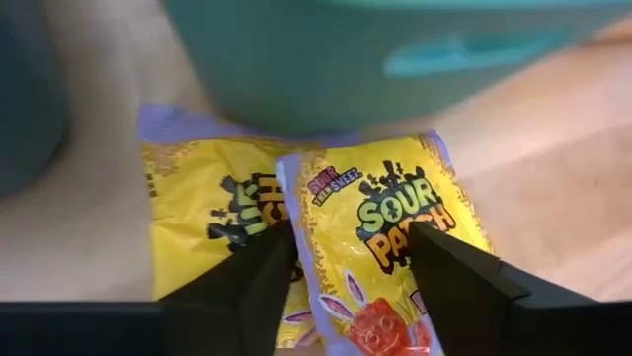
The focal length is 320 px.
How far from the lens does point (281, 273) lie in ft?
0.269

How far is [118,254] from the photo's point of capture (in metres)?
0.080

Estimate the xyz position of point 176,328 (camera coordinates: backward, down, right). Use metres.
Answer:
(-0.043, 0.020, -0.019)

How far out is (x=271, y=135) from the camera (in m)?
0.099

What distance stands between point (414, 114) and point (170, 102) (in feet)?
0.243

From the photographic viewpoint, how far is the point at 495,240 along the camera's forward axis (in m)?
0.102

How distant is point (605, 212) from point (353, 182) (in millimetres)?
96

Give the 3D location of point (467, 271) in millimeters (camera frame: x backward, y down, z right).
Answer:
(-72, 20, 33)

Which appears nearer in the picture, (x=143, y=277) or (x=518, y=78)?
(x=143, y=277)

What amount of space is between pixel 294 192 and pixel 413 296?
0.042m

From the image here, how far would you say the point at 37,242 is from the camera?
7.7 cm

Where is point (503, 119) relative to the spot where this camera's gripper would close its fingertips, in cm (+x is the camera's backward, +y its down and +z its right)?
(-0.2, -4.1, 5.4)

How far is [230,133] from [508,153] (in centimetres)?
9.2

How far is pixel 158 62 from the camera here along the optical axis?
0.092 m

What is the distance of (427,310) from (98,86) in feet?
0.361

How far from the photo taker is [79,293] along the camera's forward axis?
7.8 cm

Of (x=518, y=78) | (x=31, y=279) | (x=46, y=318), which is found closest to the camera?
(x=46, y=318)

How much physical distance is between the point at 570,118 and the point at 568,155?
0.049 ft

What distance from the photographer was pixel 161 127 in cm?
8.8

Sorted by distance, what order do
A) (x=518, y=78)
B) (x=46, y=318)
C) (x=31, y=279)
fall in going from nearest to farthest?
(x=46, y=318)
(x=31, y=279)
(x=518, y=78)

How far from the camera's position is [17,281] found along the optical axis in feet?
0.246

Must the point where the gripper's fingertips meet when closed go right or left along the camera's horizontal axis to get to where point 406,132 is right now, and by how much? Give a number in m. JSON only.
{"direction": "right", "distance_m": 0.018}

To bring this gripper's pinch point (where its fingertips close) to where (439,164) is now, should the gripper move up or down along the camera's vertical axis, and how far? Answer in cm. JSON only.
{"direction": "up", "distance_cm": 2.4}

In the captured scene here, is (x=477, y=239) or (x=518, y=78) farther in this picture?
(x=518, y=78)

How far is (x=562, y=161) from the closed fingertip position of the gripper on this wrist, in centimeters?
8.1

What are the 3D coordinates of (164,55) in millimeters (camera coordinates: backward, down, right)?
(-92, -36, -45)

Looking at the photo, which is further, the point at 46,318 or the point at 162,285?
the point at 162,285
